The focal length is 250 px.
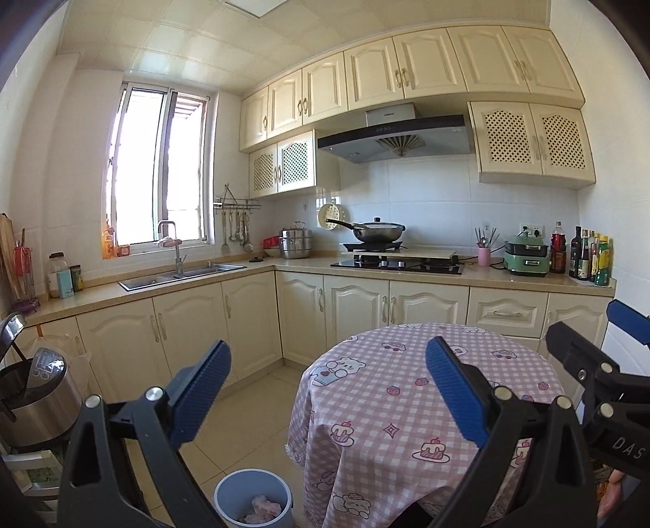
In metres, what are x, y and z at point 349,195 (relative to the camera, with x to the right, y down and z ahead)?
(0.173, -0.592, 1.914)

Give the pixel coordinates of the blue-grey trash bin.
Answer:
(228, 494)

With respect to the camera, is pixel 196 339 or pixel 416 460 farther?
pixel 196 339

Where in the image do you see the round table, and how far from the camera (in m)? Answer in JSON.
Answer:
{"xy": [410, 410], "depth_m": 0.363}

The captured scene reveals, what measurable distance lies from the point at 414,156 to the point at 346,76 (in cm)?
73.6

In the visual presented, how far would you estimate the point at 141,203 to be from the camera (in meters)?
1.43

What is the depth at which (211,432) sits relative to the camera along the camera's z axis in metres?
1.04

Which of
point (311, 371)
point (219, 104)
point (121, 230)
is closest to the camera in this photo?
point (311, 371)

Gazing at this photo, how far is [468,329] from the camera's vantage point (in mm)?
659

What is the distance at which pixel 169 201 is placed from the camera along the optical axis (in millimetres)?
1641

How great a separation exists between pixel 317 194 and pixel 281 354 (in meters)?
1.34

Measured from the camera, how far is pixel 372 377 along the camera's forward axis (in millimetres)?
487

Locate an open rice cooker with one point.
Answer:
(39, 402)

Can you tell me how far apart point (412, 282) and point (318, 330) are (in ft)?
2.24

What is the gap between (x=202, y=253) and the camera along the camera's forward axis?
1.79m

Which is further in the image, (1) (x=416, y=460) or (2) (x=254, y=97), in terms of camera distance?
(2) (x=254, y=97)

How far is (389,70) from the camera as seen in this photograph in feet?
3.69

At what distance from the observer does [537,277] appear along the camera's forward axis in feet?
2.99

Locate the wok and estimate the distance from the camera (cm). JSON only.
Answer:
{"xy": [378, 232], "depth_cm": 146.0}

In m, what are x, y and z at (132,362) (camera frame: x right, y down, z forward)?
(-0.943, 0.444, 0.878)

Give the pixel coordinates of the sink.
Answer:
[186, 274]

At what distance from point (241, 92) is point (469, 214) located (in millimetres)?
2182
